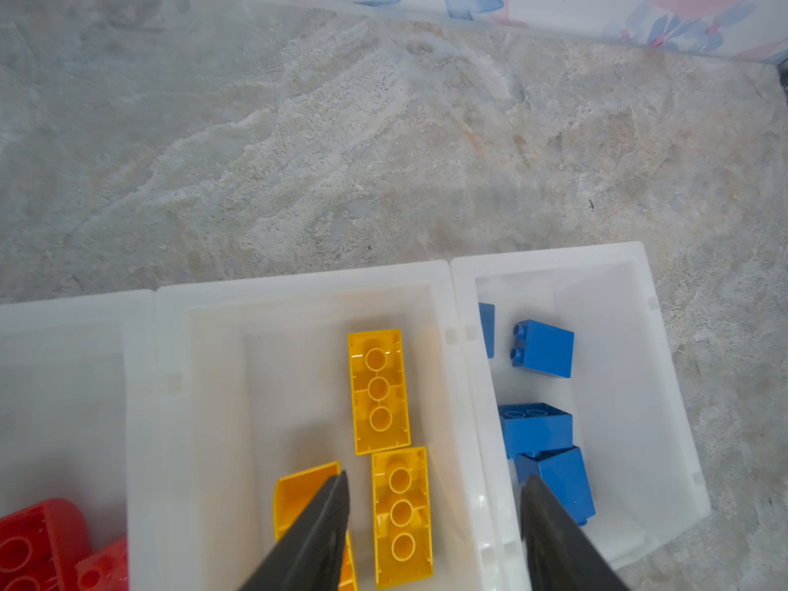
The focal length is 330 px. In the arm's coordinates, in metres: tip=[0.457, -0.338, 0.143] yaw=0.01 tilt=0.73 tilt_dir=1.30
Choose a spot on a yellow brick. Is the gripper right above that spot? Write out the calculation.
Yellow brick: pixel (404, 513)
Where the gripper would land: (388, 439)
Gap right in the image ≈ 0.011 m
Gap up in the image ≈ -0.037 m
Image right, in the arm's axes = (cos(yaw), sin(yaw)) = (cos(0.01), sin(0.01)) = (1.000, 0.010)
Image up, in the arm's axes = (-sin(yaw), cos(yaw)) = (-0.010, 1.000)
Move = gap right * image right + gap up * image up = 0.011 * (1.000, 0.010) + (-0.037) * (-0.010, 1.000) = (0.011, -0.037) m
Target = tip + move = (0.457, -0.338) + (0.011, -0.037) = (0.468, -0.375) m
Distance to move = sqrt(0.011^2 + (-0.037)^2) = 0.039 m
Lined up (within 0.02 m)? 0.039 >= 0.02, so no
